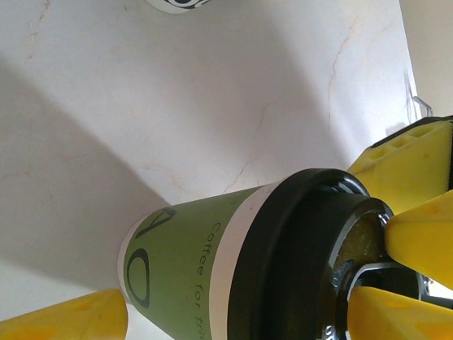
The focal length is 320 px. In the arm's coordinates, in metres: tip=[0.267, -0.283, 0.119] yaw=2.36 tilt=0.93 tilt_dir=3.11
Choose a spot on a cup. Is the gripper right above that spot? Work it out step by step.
Cup: at (185, 268)
Going straight down, the gripper lands at: (235, 304)
Offset right in the image ≈ -0.001 m
Offset up in the image ≈ 0.009 m
Image right, in the arm's axes = (cos(yaw), sin(yaw)) = (cos(2.36), sin(2.36)) = (-0.710, 0.704)
Image up, in the arm's axes = (-sin(yaw), cos(yaw)) = (-0.704, -0.710)
Move = offset right × image right + offset up × image up = -0.001 × (-0.710, 0.704) + 0.009 × (-0.704, -0.710) = (-0.006, -0.007) m
Target = tip + move = (0.267, -0.283) + (-0.006, -0.007) = (0.261, -0.290) m
Length of the move = √((-0.006)² + (-0.007)²) = 0.009 m
Lined up (within 0.02 m)? 0.009 < 0.02, so yes
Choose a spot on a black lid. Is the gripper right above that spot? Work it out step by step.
Black lid: at (287, 276)
Going straight down, the gripper lands at: (235, 304)
Offset right in the image ≈ 0.004 m
Offset up in the image ≈ 0.009 m
Image right, in the arm's axes = (cos(yaw), sin(yaw)) = (cos(2.36), sin(2.36)) = (-0.710, 0.704)
Image up, in the arm's axes = (-sin(yaw), cos(yaw)) = (-0.704, -0.710)
Move = offset right × image right + offset up × image up = 0.004 × (-0.710, 0.704) + 0.009 × (-0.704, -0.710) = (-0.009, -0.004) m
Target = tip + move = (0.267, -0.283) + (-0.009, -0.004) = (0.258, -0.287) m
Length of the move = √((-0.009)² + (-0.004)²) = 0.010 m
Lined up (within 0.02 m)? 0.010 < 0.02, so yes
